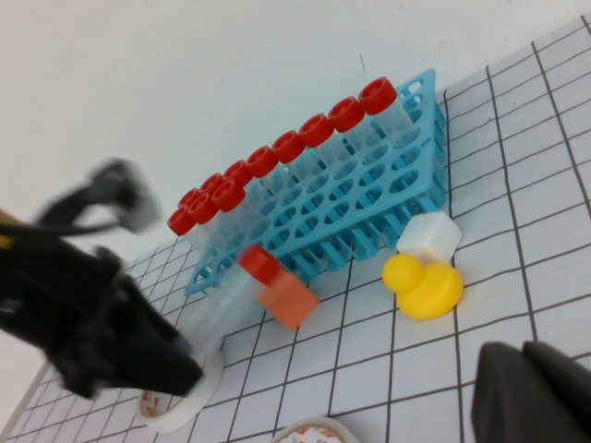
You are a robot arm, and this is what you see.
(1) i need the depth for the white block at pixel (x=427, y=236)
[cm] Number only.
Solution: 39.2
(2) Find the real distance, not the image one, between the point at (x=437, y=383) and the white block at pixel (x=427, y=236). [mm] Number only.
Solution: 105
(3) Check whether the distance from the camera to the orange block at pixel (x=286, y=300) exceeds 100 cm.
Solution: no
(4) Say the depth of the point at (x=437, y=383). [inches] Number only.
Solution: 13.1
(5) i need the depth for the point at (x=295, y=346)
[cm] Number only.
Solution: 43.9
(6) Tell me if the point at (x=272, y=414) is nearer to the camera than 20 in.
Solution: yes
